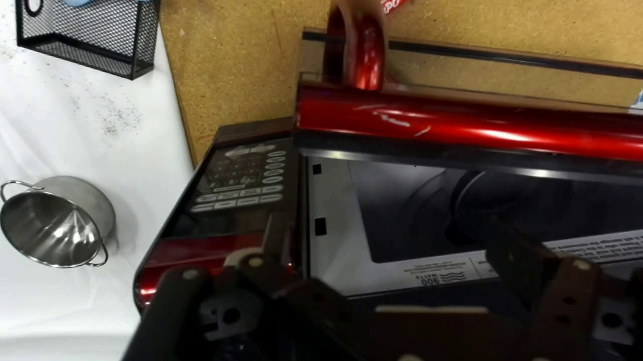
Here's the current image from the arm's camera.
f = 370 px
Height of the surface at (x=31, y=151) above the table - 0.0cm
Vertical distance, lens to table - 44.5cm
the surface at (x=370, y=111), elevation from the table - 27.2cm
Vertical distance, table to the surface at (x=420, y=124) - 27.4cm
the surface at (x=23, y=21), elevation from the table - 4.9cm
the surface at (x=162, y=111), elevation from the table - 0.0cm
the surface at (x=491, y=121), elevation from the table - 27.3cm
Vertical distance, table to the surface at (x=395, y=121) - 27.3cm
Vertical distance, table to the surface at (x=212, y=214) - 22.9cm
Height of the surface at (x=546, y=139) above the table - 27.6cm
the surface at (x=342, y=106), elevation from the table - 27.1cm
